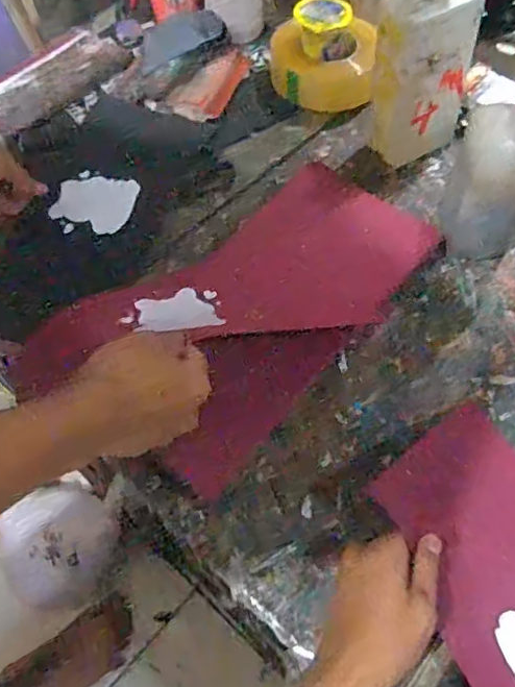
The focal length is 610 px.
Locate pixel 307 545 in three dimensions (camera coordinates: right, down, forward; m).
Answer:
(0.041, 0.160, 0.509)

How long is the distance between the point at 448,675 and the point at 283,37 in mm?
704

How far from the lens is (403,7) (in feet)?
1.875

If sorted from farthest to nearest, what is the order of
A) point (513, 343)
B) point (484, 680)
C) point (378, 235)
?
point (378, 235)
point (513, 343)
point (484, 680)

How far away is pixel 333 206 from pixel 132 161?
0.807ft

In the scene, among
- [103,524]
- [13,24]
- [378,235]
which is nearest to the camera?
[378,235]

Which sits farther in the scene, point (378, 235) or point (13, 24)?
point (13, 24)

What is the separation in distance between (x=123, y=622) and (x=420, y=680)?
2.316 ft

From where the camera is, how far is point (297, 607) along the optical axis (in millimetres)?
485

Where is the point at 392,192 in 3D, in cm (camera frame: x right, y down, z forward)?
(15.7, -17.7, 68.6)

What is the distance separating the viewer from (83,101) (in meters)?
0.776

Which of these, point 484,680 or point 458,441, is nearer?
point 484,680

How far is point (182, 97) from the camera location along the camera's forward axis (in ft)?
2.456

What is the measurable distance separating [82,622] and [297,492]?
0.659 metres

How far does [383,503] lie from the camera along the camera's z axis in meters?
0.521

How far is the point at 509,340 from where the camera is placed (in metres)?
0.589

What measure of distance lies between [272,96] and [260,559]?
56.1 centimetres

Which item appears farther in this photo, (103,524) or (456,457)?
(103,524)

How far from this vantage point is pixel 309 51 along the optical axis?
0.751m

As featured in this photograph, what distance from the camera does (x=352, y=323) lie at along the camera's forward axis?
599mm

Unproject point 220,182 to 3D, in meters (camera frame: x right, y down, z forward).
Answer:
(-0.043, -0.192, 0.707)

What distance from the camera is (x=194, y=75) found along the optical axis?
2.435 feet

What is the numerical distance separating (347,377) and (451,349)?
107 mm
